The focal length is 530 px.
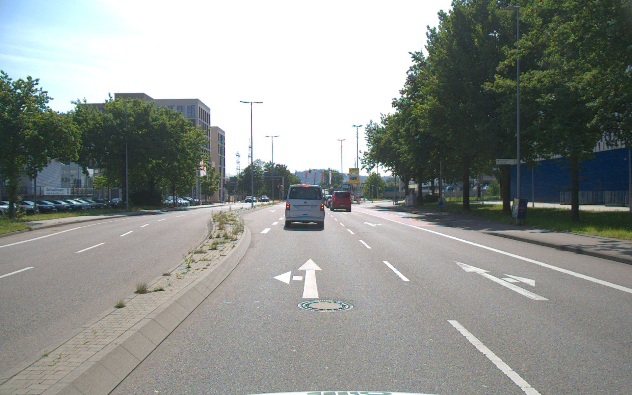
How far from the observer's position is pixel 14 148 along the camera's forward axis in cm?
3243

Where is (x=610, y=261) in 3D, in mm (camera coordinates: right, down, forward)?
(6887, 1515, 12653)

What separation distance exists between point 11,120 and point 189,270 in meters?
32.2

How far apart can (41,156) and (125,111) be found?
63.9ft

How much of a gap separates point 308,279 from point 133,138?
45.7 m

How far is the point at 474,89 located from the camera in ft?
117

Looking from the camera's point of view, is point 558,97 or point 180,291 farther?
point 558,97

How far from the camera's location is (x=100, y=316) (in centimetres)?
677

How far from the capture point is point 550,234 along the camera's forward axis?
19.3 meters

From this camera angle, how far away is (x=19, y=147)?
108 ft

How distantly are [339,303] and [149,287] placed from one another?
273 cm

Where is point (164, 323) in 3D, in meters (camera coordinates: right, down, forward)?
(-1.73, 1.36, 5.88)

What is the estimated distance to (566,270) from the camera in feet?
36.1

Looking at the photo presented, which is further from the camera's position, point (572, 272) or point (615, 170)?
point (615, 170)

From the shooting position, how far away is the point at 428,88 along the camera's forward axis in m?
38.4

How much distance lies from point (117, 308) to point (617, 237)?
1572 cm

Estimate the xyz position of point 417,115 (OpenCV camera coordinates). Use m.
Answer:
(7.12, -5.55, 39.16)

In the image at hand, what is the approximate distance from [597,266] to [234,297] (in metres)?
8.31

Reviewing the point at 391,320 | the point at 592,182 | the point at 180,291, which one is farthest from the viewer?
the point at 592,182

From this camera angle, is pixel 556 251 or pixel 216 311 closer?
pixel 216 311

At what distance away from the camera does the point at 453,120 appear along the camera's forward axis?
3614cm

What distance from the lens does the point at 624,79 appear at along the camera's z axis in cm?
2003

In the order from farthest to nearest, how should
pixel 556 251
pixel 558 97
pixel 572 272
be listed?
pixel 558 97, pixel 556 251, pixel 572 272
